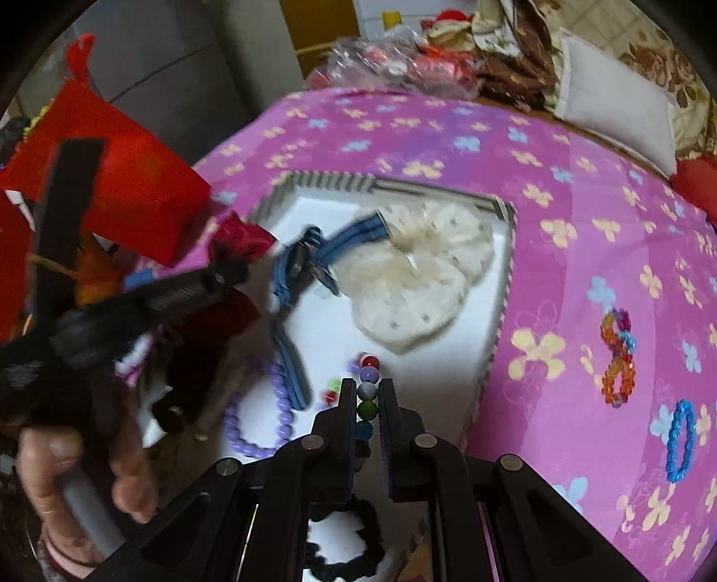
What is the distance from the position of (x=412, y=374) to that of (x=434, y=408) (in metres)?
0.026

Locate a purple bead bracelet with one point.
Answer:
(268, 411)

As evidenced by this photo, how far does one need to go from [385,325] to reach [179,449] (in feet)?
0.597

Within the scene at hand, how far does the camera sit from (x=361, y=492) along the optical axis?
0.460ft

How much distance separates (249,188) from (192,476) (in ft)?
1.154

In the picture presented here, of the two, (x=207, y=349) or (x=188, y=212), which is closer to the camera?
(x=207, y=349)

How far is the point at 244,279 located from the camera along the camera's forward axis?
185 mm

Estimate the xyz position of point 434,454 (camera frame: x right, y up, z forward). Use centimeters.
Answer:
(2.2, -4.1, 7.2)

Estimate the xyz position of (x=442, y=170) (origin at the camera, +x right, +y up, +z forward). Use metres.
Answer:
(0.096, 0.172, 0.279)

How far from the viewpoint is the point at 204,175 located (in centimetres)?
40.0

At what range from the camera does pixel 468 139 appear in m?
0.315

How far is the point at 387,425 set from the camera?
9.0cm

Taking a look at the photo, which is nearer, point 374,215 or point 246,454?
point 246,454

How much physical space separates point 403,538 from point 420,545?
1.1cm

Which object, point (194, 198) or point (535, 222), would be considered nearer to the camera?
point (535, 222)

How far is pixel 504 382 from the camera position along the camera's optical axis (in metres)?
0.159

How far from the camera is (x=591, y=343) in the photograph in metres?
0.155

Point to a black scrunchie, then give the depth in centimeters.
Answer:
(345, 537), 12.5 centimeters

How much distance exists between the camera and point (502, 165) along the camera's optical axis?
0.273 meters
